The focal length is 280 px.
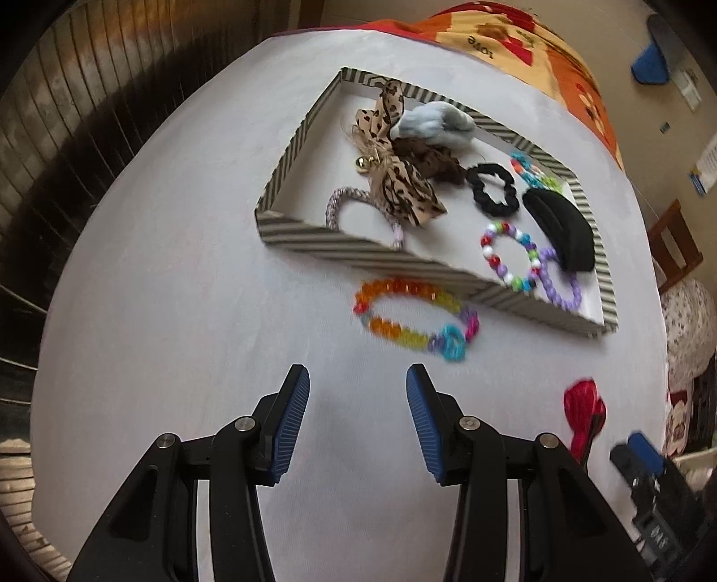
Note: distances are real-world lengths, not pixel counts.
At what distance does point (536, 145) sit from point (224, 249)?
358 mm

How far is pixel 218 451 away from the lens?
0.062 meters

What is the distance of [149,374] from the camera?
0.421ft

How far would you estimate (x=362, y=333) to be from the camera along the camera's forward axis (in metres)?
0.165

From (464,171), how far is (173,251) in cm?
24.7

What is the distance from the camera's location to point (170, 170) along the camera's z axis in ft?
0.568

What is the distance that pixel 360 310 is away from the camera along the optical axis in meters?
0.165

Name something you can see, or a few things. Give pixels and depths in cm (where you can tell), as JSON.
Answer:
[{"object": "black clip", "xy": [559, 228], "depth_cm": 21.0}, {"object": "leopard bow", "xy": [395, 178], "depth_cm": 18.3}, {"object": "red bow hair clip", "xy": [582, 411], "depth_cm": 16.9}, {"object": "striped tray", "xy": [313, 237], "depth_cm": 15.2}, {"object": "rainbow bead bracelet", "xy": [416, 320]}]

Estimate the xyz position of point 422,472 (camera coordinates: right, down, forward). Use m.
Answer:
(0.040, 0.107, 0.144)

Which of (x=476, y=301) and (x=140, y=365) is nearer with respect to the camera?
(x=140, y=365)

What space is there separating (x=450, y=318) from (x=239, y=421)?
14.6 centimetres

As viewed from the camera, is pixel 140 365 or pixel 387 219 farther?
pixel 387 219

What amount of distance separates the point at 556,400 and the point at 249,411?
0.235m

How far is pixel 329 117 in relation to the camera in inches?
8.49

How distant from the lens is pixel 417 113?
20.3 centimetres

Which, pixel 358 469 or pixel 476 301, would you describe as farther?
pixel 476 301

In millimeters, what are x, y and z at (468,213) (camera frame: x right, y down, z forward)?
(95, -75, 218)

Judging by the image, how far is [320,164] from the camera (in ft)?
0.654
